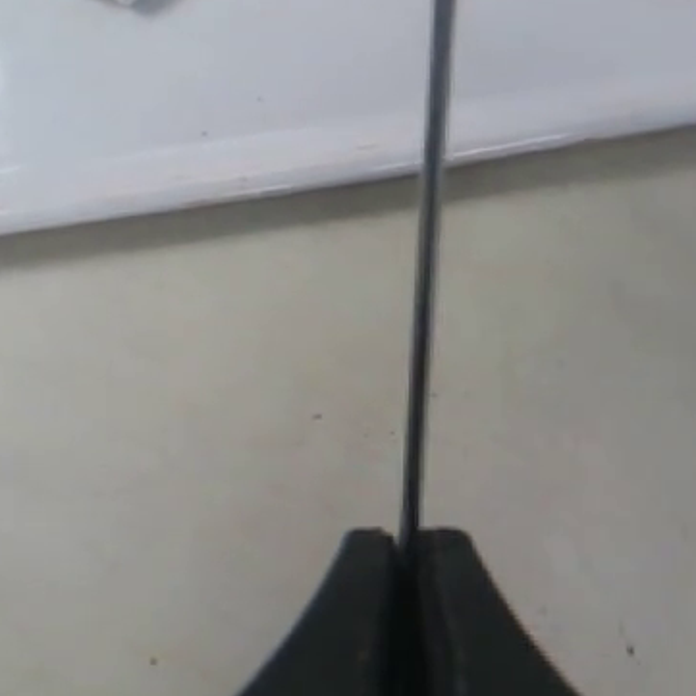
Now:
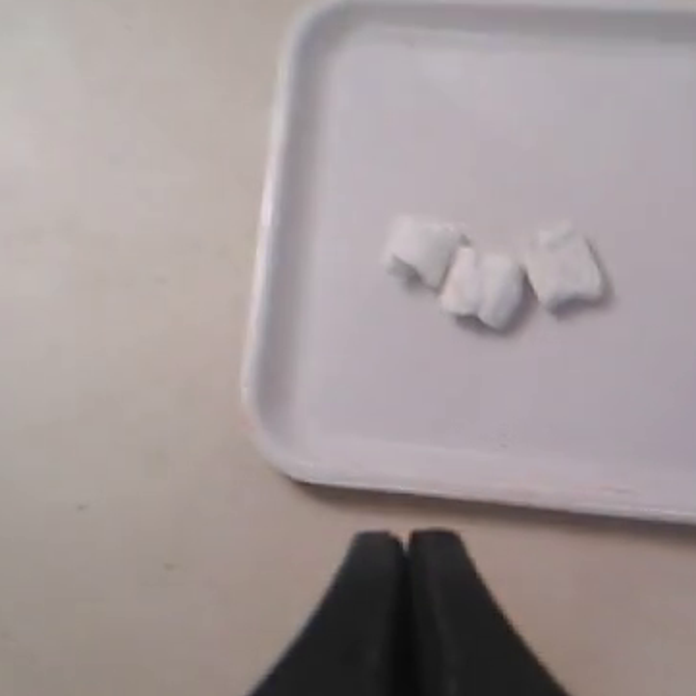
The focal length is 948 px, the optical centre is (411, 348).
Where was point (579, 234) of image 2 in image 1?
out of view
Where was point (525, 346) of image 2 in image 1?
[203, 3]
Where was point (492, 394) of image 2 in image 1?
[169, 71]
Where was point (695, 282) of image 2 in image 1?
out of view
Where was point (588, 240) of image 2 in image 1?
out of view
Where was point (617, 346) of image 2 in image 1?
out of view
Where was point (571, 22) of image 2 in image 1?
out of view
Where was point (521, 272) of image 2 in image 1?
out of view
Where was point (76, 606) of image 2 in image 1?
out of view
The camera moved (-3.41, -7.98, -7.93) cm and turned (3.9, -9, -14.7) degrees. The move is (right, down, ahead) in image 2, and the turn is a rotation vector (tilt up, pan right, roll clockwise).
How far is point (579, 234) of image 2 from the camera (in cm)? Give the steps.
Same point in image 1: out of view, so can't triangulate
Estimated depth ~ 34.5 cm
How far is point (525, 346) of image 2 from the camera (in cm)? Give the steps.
Same point in image 1: (203, 3)
Lens distortion: small
With the camera's turn undone = (203, 3) rotated by (-3.9, 9, 14.7) degrees = (439, 57)
Disparity in y = 57 - 346 = -289 px
Pixels from centre = 57 - 348 = -291 px
Depth = (focal length * move down - pixels from centre * move ahead) / disparity = (948 * (-7.98) - (-291) * (-7.93)) / (-289) = (-7565.04 - 2307.63) / (-289) = -9872.67 / (-289) = 34.2 cm
